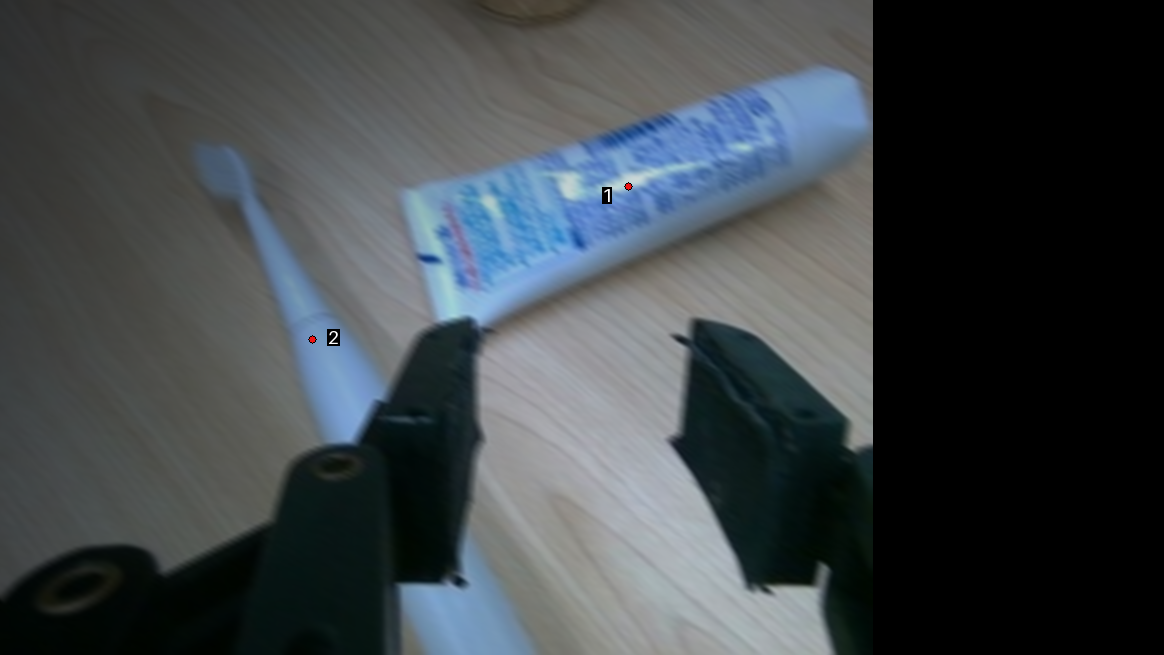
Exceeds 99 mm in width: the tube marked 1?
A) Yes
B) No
B) No
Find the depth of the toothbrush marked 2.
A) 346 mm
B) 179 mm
B) 179 mm
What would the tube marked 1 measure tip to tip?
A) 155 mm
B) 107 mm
A) 155 mm
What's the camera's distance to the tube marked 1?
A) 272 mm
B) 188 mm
B) 188 mm
